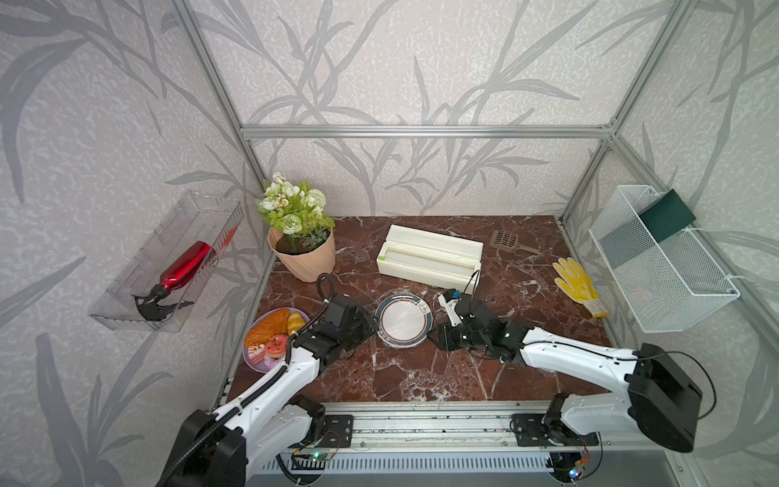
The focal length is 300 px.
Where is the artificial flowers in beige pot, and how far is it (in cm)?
(300, 234), 92.8 cm
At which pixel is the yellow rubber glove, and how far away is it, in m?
(573, 284), 1.017 m
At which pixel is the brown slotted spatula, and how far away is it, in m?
(506, 240), 1.127 m
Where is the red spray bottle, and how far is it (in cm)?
(153, 305), 59.8 cm
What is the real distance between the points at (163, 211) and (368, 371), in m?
0.650
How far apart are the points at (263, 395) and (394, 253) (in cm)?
63.1
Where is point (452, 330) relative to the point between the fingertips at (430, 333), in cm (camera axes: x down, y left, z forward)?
-3.3, -5.0, -8.5
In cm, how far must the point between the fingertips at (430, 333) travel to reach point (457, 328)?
11.8
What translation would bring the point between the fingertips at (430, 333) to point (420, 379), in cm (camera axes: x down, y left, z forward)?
13.2, 2.7, 1.7
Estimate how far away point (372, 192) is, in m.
1.183
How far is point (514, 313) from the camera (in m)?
0.967
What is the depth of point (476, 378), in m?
0.836
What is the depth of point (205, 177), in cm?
83.8
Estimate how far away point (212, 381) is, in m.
0.855
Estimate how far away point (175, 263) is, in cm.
64.7
